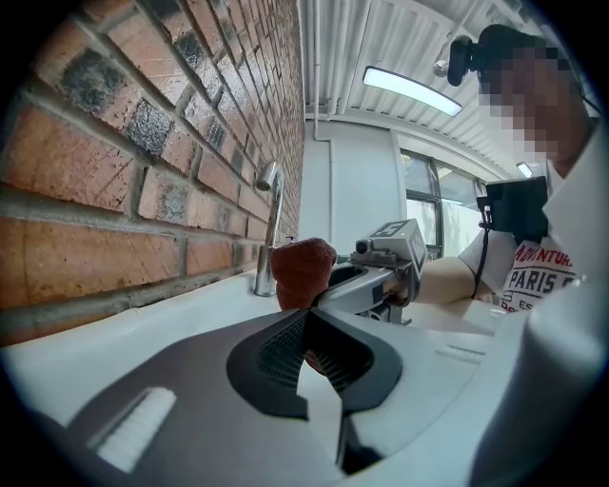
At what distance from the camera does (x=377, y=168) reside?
4.706ft

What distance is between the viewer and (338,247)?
1.372 metres

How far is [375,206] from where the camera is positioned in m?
1.403

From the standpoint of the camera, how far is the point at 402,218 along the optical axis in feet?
4.589

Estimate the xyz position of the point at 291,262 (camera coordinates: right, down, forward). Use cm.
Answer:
(-1.2, 1.8, 12.2)

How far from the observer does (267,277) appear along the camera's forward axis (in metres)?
0.272

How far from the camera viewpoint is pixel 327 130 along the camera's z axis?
1.472 meters

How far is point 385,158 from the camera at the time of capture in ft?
4.760

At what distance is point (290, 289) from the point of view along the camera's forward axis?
122mm

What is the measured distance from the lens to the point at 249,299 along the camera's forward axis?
242 mm
